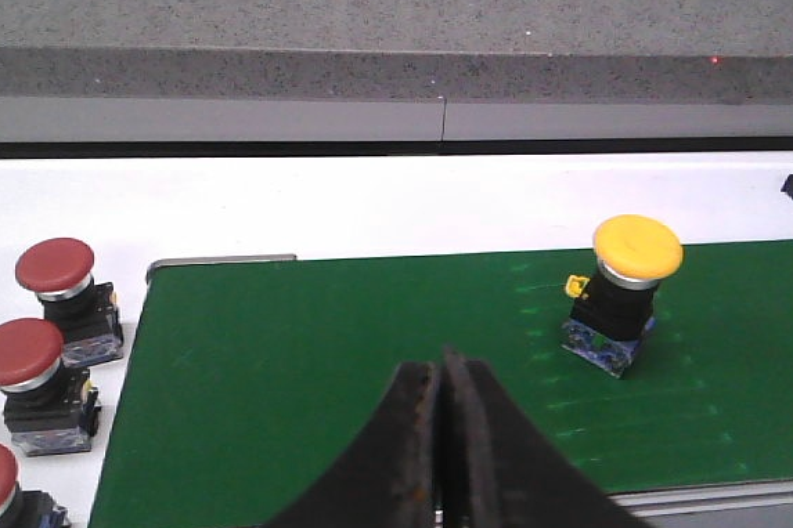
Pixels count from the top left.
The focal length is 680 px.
1. With x counting up from the image's left edge, would assigning the red button at (53, 266)'s x to the partly cropped yellow button at (631, 242) by mistake give an x that is too large or too small?
too small
2. Splitting the picture with one vertical line so the red button at (53, 266) and the partly cropped yellow button at (631, 242) land on different sides, which side gets the red button at (53, 266): right or left?
left
